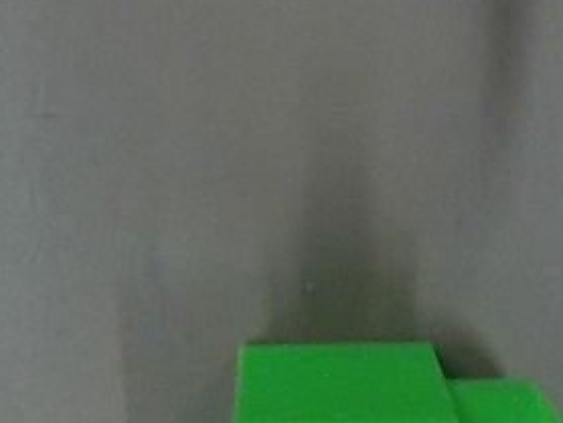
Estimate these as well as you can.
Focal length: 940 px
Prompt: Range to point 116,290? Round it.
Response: 0.18 meters

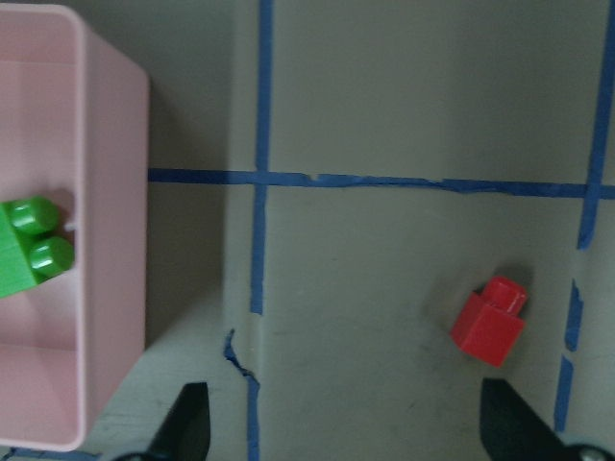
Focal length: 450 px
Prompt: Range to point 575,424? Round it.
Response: 0.35 meters

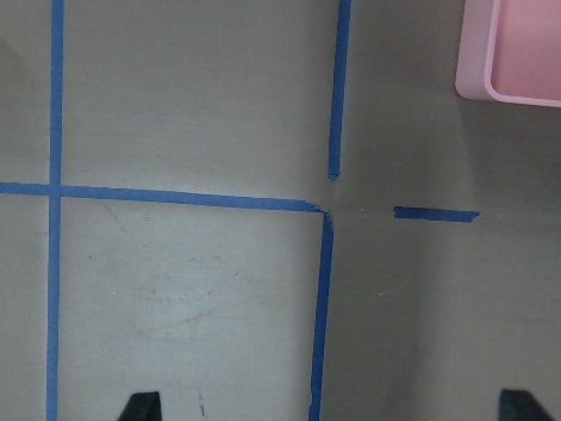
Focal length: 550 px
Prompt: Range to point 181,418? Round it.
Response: 0.51 meters

